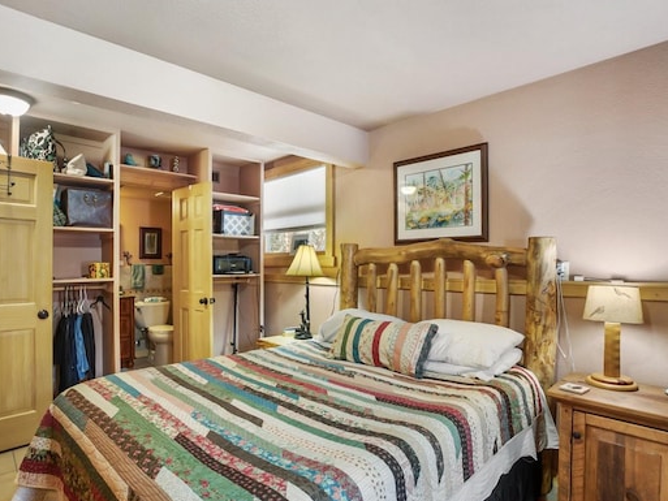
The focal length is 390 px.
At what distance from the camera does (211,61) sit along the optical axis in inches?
83.2

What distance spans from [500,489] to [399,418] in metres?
0.72

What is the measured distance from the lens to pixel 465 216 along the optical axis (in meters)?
2.71

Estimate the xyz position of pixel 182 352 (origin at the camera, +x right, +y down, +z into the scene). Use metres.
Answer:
(-1.50, 1.00, 3.80)

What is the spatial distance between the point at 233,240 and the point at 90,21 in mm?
2685

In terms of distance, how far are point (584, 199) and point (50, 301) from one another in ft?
11.9

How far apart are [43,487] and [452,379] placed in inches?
75.3

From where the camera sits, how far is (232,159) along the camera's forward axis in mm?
4043

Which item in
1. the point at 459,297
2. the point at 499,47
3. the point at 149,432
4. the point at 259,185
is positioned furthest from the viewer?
the point at 259,185

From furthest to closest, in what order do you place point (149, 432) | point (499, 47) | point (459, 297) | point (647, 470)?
point (459, 297), point (499, 47), point (647, 470), point (149, 432)

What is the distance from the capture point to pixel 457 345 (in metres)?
2.14

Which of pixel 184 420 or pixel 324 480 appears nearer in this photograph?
pixel 324 480

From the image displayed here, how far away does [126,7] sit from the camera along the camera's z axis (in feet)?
5.42

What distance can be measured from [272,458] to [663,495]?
164 cm

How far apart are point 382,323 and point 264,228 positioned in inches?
90.6

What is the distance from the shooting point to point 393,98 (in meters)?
2.66

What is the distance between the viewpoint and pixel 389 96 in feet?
8.66

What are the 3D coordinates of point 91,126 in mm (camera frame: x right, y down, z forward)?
(-1926, -984, 3001)

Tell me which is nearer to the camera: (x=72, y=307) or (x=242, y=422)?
(x=242, y=422)

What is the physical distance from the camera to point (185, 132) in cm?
323

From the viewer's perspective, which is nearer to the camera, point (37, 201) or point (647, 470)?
point (647, 470)

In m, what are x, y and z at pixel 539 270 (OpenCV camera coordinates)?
(1.16, 0.11, 2.21)

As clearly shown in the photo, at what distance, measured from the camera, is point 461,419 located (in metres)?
1.57
